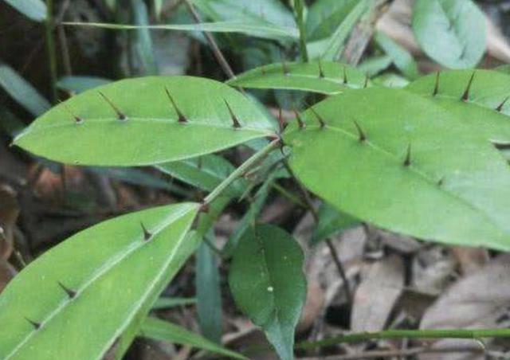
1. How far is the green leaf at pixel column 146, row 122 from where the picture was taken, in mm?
~319 mm.
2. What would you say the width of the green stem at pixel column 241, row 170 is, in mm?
~2 mm.
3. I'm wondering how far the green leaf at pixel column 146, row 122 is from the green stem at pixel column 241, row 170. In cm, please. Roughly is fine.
~3 cm.
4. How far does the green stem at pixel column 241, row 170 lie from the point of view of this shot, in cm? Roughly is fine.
~31 cm.
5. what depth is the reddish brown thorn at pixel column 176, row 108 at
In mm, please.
~316 mm.
